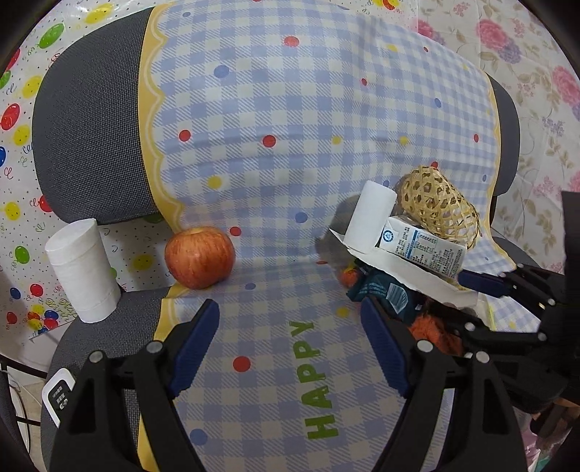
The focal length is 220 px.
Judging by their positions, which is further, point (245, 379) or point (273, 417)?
point (245, 379)

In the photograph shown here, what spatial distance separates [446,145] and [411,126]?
3.08 inches

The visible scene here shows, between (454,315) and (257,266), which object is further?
(257,266)

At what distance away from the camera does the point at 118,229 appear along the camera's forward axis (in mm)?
329

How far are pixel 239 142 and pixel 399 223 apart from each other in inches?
7.72

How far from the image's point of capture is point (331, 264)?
10.83 inches

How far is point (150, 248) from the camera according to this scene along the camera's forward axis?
0.39 meters

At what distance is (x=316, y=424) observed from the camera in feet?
0.41

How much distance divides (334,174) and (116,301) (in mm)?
302

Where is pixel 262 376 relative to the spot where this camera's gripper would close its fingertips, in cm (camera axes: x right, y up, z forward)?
(-2.2, -7.3, 3.0)

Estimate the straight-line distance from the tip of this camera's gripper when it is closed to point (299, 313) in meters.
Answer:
0.09

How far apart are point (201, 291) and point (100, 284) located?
12.3cm

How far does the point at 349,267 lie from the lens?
0.23 m

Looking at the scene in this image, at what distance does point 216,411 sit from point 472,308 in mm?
215

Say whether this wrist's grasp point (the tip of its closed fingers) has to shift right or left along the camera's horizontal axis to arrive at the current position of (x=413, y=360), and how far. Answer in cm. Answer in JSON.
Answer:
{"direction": "right", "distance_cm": 4.5}

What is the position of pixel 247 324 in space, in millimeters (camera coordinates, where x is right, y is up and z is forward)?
(-40, -76, 203)

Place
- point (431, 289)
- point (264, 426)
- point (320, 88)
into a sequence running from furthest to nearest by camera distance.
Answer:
point (320, 88), point (431, 289), point (264, 426)

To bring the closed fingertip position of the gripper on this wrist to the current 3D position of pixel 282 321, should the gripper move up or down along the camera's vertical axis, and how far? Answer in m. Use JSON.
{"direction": "down", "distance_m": 0.038}

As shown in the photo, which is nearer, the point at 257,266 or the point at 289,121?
the point at 289,121

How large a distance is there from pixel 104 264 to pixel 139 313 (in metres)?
0.07

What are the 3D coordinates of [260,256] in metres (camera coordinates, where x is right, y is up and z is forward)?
(-0.038, -0.015, 0.297)

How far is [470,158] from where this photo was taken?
0.27m

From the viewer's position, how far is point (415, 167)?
0.868 ft

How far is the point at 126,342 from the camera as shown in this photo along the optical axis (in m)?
0.17

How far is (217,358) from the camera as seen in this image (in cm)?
17.3

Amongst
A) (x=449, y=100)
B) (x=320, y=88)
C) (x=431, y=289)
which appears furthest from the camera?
(x=449, y=100)

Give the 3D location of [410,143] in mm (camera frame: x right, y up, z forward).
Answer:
(163, 136, 244)
